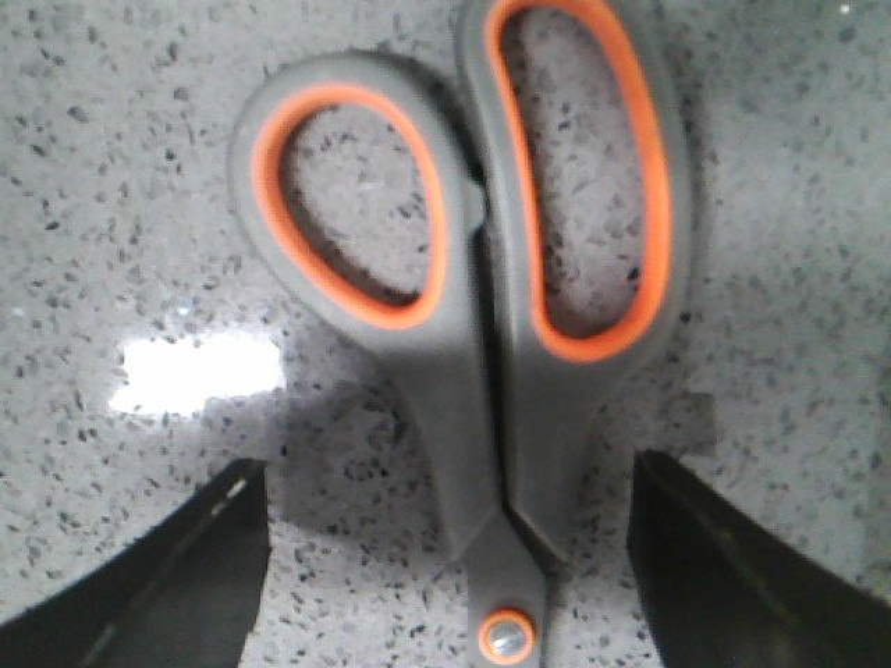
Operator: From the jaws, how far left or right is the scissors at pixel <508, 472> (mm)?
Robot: 10 mm to the right.
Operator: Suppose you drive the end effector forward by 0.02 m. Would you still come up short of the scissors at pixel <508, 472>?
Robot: No.
